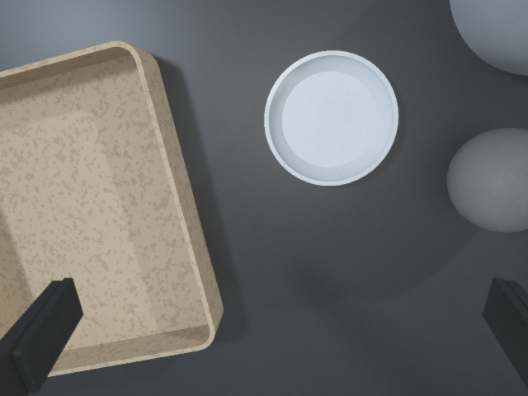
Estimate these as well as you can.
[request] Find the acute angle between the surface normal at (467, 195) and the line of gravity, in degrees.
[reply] 63
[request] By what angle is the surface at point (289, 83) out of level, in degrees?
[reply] 46
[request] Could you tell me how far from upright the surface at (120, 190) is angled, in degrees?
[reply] 90
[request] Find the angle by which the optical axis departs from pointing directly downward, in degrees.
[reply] 12
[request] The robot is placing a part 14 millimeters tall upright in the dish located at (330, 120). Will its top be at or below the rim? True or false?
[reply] False
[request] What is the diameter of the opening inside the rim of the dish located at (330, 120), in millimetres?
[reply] 51
